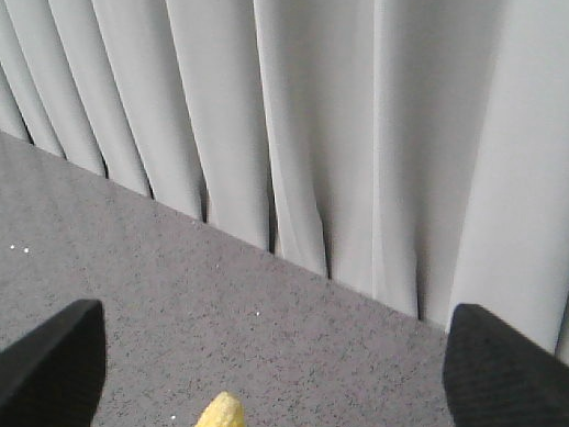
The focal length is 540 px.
Does the surface at x=236, y=225 sit beyond the 52 cm mark from the camera? Yes.
Estimate how far from the lens the surface at x=530, y=335 is. Use cm. A rough figure will do. Approximately 49 cm.
how far away is the surface at x=156, y=176 from the surface at x=236, y=225
Use cm. A rough figure will do. Approximately 16 cm.
Give me the direct distance from the surface at x=409, y=184 to the surface at x=530, y=335. Use cm. A rough figure will do. Approximately 17 cm.
